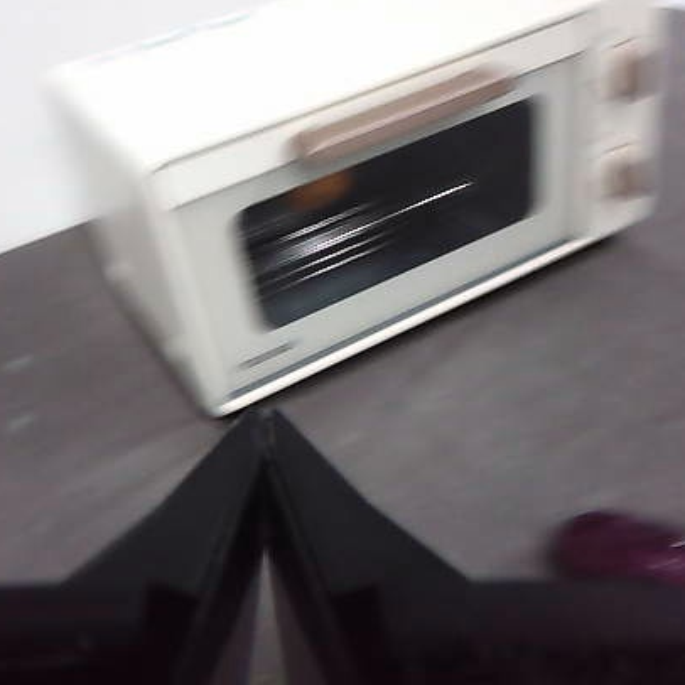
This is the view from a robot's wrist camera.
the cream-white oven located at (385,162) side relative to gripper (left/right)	Right.
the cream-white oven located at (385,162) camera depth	44.9 cm.
